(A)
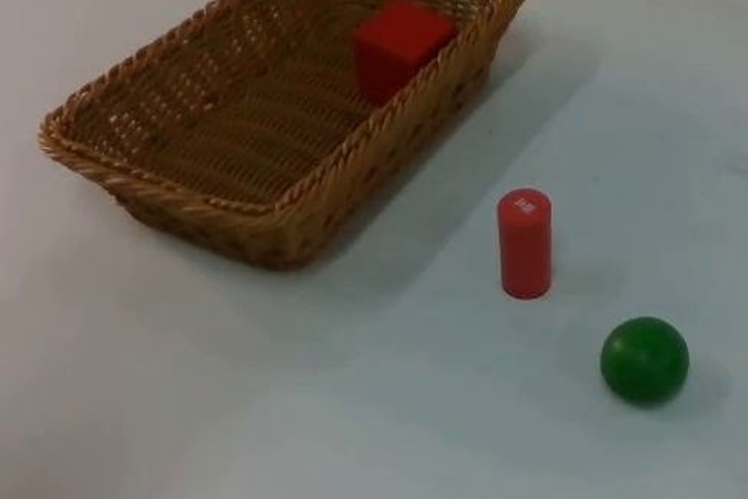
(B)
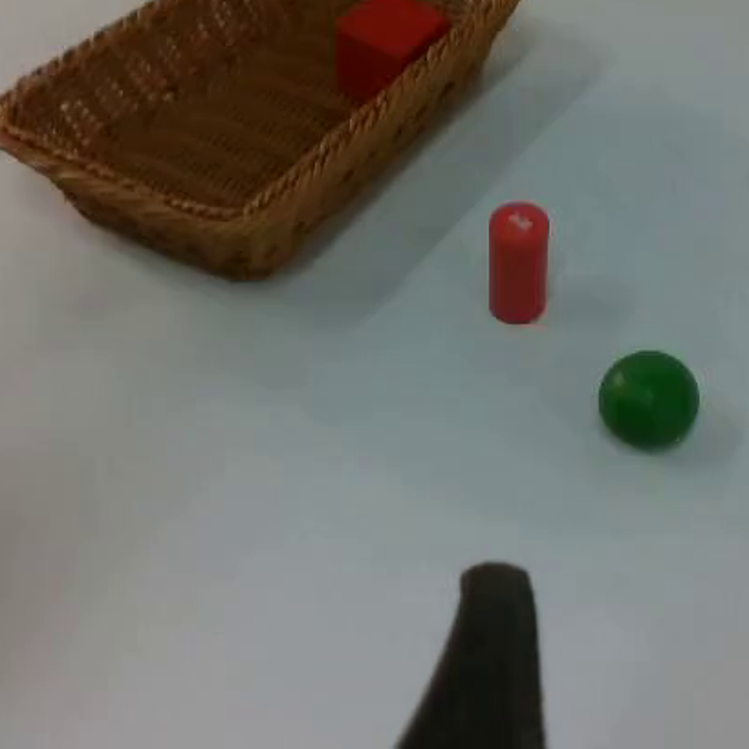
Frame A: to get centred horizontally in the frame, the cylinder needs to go left.
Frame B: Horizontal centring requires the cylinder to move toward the left.
